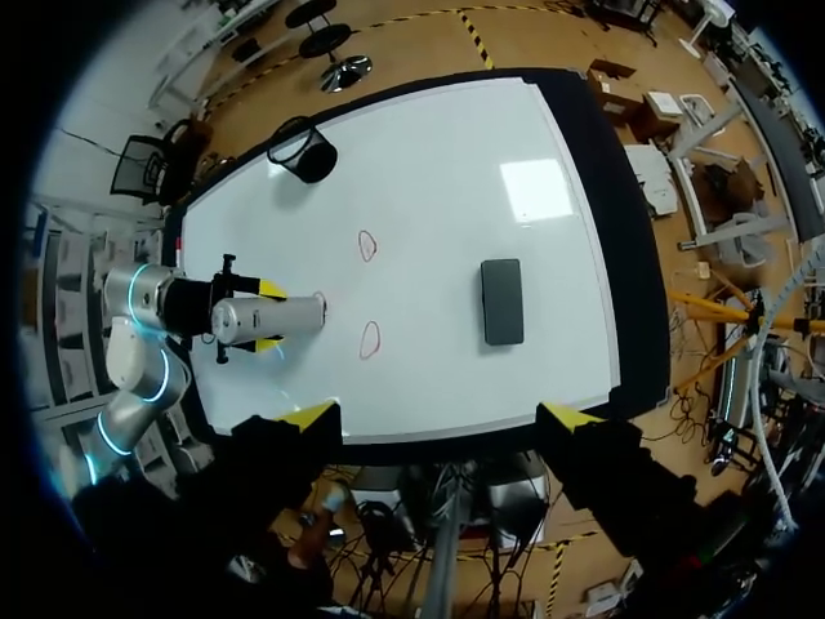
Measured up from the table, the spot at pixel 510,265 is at 4.0 cm.
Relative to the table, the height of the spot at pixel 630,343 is 0.0 cm.
